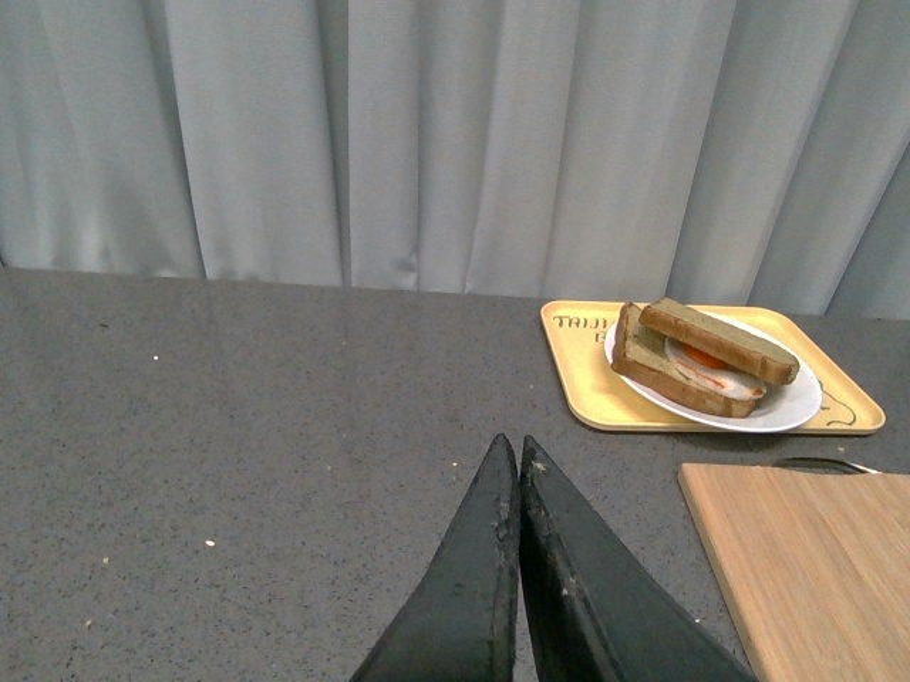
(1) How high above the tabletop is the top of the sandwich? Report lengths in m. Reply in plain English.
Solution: The top of the sandwich is 0.084 m above the tabletop.
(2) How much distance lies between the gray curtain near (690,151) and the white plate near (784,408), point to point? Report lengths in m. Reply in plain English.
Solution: In the real scene, the gray curtain near (690,151) and the white plate near (784,408) are separated by 0.291 m, point to point.
